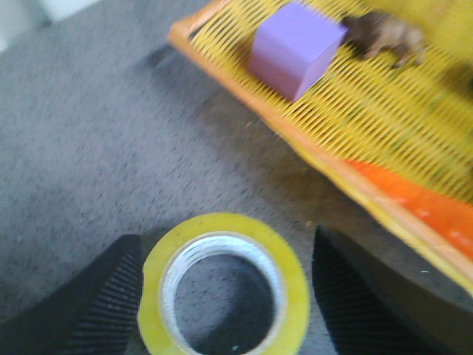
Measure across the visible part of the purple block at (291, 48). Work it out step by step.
Real size ≈ 8.0 cm
Edges: (258, 30), (327, 69)
Apparent size = √((327 - 258)² + (69 - 30)²) = 79 px
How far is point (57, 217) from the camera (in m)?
0.32
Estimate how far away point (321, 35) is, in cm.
32.9
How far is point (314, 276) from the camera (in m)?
0.12
